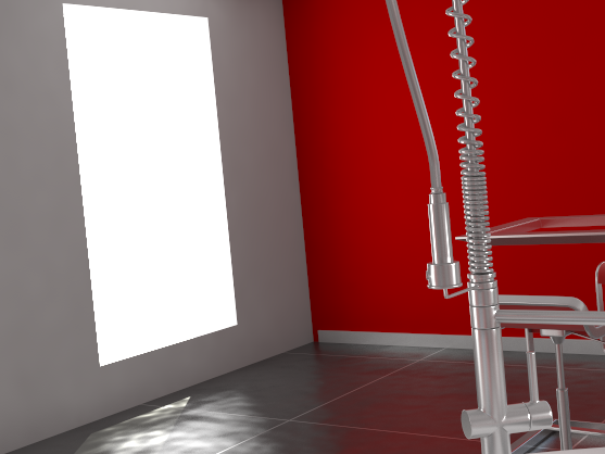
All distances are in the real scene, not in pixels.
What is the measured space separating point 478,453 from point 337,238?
296cm

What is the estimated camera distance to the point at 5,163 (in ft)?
16.5

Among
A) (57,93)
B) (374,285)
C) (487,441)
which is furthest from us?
(374,285)

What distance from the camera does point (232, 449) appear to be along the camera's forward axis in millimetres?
4735

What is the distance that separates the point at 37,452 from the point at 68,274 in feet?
3.29

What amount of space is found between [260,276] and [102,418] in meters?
1.74

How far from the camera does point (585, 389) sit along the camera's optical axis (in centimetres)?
535

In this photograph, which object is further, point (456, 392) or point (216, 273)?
point (216, 273)

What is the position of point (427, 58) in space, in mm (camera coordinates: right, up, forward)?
(841, 1145, 6587)

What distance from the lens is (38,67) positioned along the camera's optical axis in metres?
5.24

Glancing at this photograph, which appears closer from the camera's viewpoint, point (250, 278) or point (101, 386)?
point (101, 386)

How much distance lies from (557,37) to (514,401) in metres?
2.32

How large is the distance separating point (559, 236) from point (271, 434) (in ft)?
6.25

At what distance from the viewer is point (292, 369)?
643 centimetres

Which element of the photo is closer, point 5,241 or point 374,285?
point 5,241

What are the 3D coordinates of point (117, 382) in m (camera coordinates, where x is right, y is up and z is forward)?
(-1.09, -0.92, 5.65)

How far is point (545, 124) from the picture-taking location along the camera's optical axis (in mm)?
6187

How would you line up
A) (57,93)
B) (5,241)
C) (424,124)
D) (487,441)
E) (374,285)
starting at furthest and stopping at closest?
(374,285)
(57,93)
(5,241)
(487,441)
(424,124)

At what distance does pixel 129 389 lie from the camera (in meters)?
5.73

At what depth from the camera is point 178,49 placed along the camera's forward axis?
6.64m

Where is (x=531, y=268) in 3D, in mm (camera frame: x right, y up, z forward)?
(1474, -269, 6346)

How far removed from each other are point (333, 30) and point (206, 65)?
1.04 metres

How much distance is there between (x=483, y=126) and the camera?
6.42 meters
